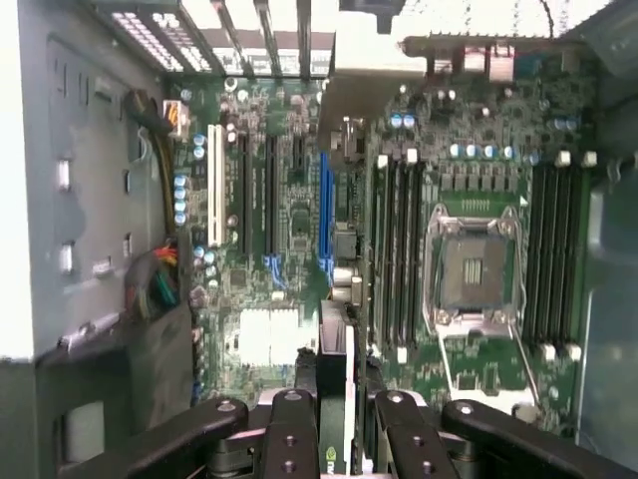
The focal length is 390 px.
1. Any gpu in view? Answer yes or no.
yes
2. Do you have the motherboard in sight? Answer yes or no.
yes
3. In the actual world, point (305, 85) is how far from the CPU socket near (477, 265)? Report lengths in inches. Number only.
7.5
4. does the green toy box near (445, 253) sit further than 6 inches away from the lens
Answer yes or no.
not in frame
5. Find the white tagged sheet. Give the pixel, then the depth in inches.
white tagged sheet not found
